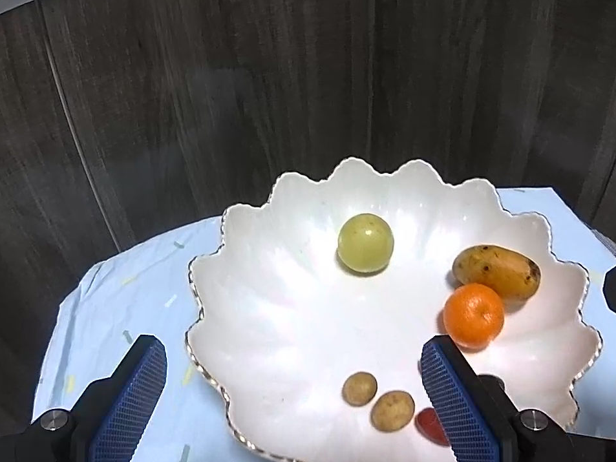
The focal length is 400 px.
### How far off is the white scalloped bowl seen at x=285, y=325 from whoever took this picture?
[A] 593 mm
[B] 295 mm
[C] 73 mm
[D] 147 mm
[B] 295 mm

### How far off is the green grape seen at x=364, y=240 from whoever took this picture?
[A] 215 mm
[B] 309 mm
[B] 309 mm

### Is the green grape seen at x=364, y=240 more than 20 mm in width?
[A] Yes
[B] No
[A] Yes

